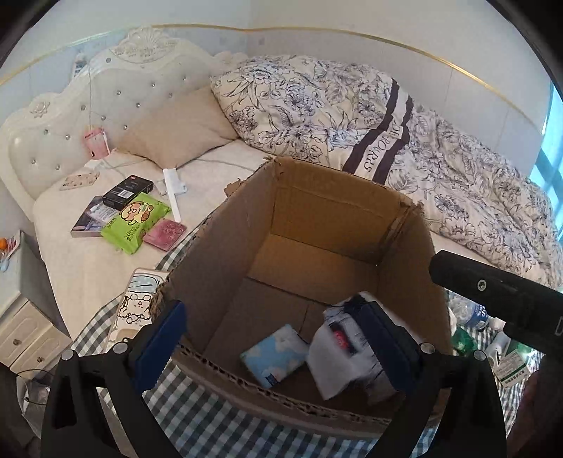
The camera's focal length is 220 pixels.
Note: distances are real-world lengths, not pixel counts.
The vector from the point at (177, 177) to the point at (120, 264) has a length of 25 centimetres.
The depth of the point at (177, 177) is 47 centimetres.
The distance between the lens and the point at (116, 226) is 34 centimetres.
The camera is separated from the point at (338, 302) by 30 centimetres.
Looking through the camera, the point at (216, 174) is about 54 centimetres away.
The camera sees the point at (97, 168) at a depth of 54 centimetres.
